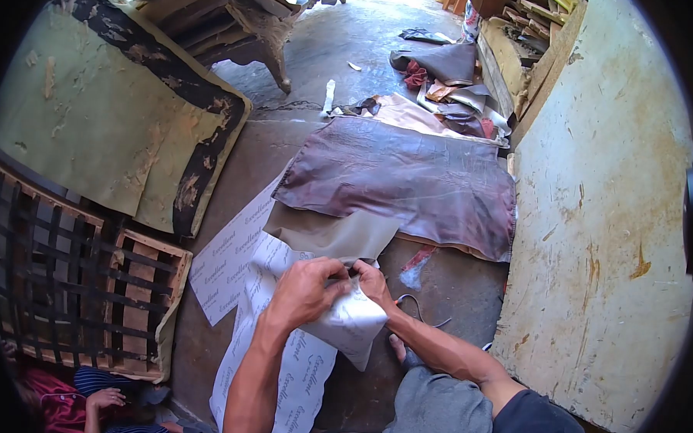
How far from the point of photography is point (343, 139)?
2.297ft

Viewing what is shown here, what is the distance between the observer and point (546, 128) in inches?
14.38

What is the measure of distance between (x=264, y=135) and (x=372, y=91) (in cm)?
50.7

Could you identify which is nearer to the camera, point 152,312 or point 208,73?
point 152,312

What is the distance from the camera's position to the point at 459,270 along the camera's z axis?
55.6 cm

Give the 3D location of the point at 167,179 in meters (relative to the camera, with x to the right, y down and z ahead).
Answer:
(-0.560, -0.119, 0.581)

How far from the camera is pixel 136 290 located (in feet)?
1.62

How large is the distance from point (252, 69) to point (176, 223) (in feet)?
3.46

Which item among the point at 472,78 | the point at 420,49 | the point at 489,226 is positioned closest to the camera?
the point at 489,226

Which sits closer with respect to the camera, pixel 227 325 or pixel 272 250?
pixel 272 250

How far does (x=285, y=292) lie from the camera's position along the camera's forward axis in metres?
0.30

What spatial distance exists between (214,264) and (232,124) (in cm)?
48.4

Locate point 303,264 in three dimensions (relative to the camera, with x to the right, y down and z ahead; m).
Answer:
(-0.061, 0.067, 0.327)

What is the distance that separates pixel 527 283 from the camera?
378 mm

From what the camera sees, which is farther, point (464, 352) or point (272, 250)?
point (272, 250)

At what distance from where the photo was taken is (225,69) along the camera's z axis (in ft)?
4.16

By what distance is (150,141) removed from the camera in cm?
51.8

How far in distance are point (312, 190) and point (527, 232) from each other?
1.879 feet

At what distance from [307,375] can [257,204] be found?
51.2cm

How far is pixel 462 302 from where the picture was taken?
529mm

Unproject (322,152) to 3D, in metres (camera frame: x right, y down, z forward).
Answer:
(-0.073, -0.193, 0.696)

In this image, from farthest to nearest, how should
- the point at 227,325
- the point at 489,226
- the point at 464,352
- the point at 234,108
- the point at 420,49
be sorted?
the point at 420,49 → the point at 234,108 → the point at 227,325 → the point at 489,226 → the point at 464,352

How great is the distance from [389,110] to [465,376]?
2.943 feet
